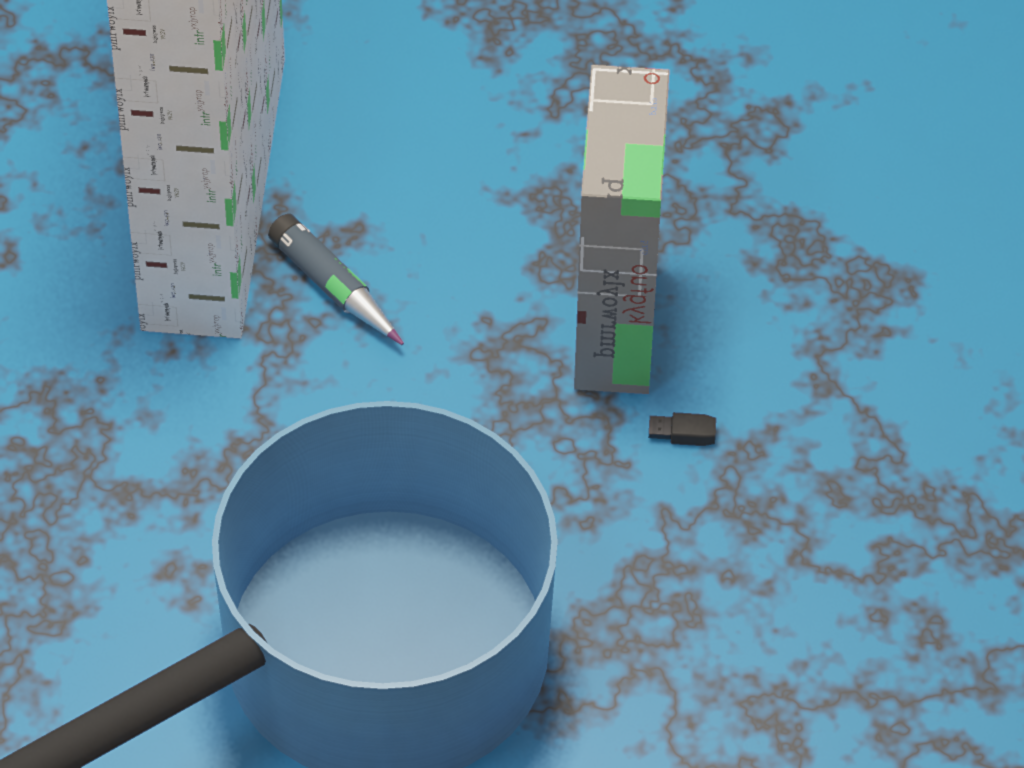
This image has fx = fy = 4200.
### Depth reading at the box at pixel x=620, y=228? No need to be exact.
Roughly 2.1m from the viewpoint.

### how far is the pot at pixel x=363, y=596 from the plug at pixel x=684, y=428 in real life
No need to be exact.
Close to 0.2m.

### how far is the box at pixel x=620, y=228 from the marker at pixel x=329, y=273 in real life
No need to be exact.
I get 0.2m.

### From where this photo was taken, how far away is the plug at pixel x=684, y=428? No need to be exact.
It's about 2.2m away.

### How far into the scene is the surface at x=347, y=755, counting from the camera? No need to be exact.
Estimated at 2.1m.

